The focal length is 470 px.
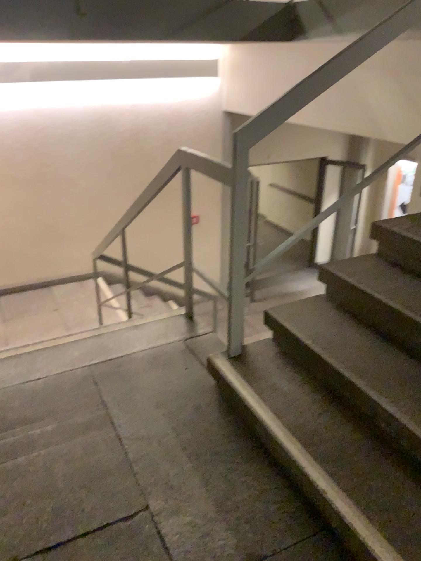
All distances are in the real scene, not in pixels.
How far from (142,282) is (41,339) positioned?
92cm

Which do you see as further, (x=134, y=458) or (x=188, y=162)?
(x=188, y=162)

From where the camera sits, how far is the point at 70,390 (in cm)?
208

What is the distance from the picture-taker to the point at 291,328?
6.39 ft

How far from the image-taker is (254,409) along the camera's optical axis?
5.63ft

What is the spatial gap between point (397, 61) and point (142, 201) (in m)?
2.82

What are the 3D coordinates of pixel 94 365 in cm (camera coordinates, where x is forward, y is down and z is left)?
(226, 44, 55)

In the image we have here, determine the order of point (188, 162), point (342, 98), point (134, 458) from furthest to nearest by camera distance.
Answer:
point (342, 98)
point (188, 162)
point (134, 458)

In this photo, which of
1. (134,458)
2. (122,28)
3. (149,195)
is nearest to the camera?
(134,458)

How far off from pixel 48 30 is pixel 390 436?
3.97 m

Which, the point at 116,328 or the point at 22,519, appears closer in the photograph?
the point at 22,519

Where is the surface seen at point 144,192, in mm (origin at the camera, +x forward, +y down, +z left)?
(2693, -468, 372)

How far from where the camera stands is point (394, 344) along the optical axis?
5.91ft

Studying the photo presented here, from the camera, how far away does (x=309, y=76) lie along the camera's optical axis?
5.40ft

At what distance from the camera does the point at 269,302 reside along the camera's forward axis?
7.11 ft

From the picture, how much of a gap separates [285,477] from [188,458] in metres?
0.35

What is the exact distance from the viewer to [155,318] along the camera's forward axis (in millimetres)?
2705

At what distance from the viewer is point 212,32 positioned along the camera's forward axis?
13.7 ft

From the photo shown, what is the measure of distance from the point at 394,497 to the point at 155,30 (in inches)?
156

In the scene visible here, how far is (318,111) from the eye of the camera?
478 centimetres

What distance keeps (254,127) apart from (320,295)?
3.05ft

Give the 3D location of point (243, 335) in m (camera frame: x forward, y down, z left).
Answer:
(2.06, 0.27, -0.15)
